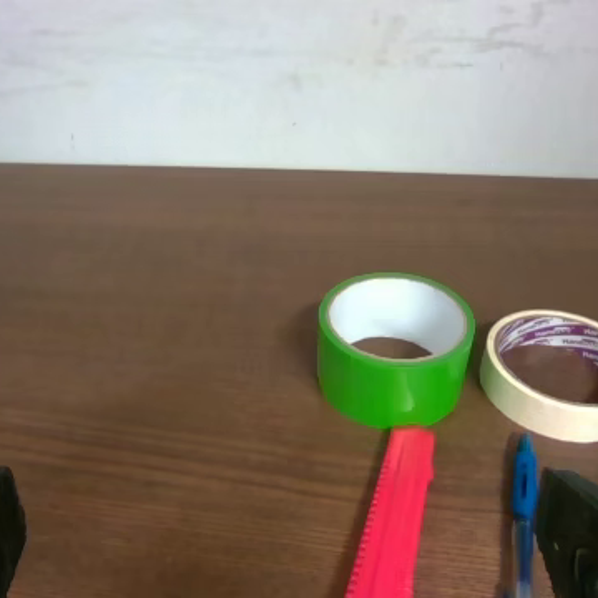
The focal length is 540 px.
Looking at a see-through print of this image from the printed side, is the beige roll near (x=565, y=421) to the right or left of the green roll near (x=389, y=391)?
Right.
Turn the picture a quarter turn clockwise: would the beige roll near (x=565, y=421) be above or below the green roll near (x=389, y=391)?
Below.
